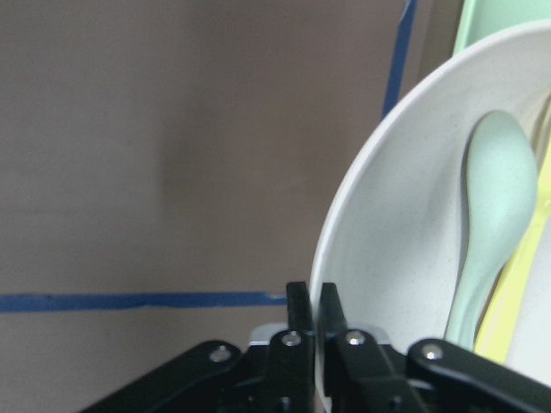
viewer distance to the point at (475,265) (centimetres) = 18
viewer distance to the point at (432,205) (centimetres) = 18
depth of the point at (202,159) (centimetres) = 24
straight-line distance the point at (81,180) to the point at (432,205) (centimetres) = 18
the point at (329,98) distance to camera (centimetres) = 25
the point at (86,354) distance to camera (centimetres) = 25
